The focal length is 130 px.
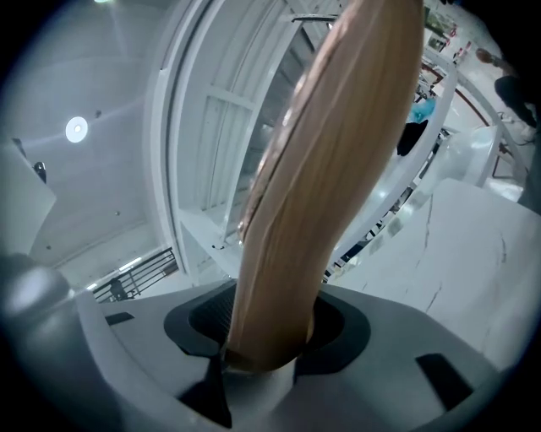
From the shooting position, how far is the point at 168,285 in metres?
3.110

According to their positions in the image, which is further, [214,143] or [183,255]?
[183,255]

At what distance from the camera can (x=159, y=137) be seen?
40.85 inches

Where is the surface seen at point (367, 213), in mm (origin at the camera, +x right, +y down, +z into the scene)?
(576, -15, 641)

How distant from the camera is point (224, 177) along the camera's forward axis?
232.7 centimetres

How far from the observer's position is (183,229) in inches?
71.92

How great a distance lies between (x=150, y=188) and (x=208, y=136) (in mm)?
2945

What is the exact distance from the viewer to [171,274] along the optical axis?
10.606 ft

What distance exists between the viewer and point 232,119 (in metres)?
1.628

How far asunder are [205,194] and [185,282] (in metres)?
3.140

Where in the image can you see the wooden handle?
(329, 170)

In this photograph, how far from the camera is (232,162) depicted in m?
2.225

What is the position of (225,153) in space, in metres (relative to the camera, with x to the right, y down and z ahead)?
(-0.733, -1.057, 1.971)

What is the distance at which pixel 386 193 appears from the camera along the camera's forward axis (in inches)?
20.58

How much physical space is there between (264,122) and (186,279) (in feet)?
14.945

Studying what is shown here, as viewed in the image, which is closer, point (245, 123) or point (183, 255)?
point (245, 123)

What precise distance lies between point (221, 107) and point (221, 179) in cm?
122.9

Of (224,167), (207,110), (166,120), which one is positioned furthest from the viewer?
(224,167)
